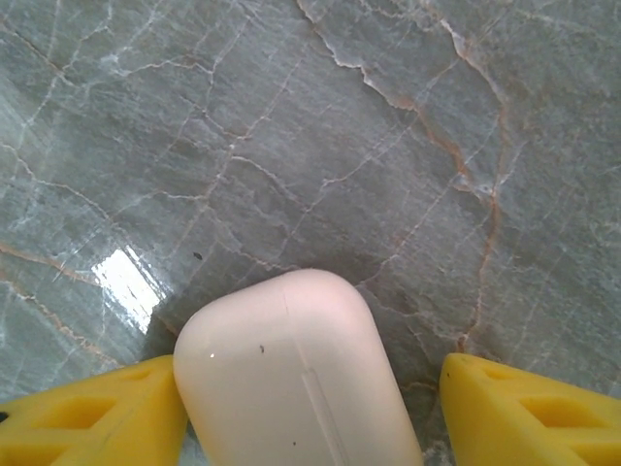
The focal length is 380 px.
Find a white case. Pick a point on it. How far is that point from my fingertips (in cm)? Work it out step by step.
Where the fingertips would meet: at (315, 372), depth ≈ 9.3 cm
White case: at (283, 374), depth ≈ 7.4 cm
Ahead = object depth - fingertip depth = 7.4 - 9.3 = -1.9 cm
Right of the fingertips ≈ -0.6 cm
Down from the fingertips ≈ -0.7 cm
Straight-line distance = sqrt(ahead^2 + right^2 + down^2) = sqrt((-1.9)^2 + (-0.6)^2 + (-0.7)^2) = 2.1 cm
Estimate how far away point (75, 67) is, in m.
0.090
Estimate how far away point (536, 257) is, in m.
0.091
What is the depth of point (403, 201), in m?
0.091
